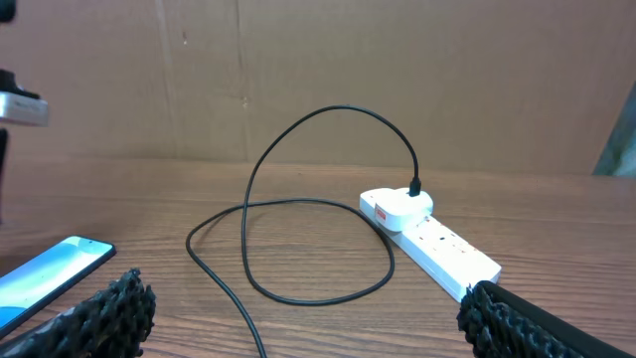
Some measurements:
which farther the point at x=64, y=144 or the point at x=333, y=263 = point at x=64, y=144
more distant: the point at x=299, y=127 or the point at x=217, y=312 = point at x=299, y=127
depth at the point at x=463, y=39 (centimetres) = 53.1
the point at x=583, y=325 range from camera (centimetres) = 30.3
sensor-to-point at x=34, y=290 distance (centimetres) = 32.5
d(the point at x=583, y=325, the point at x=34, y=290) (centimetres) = 54.1
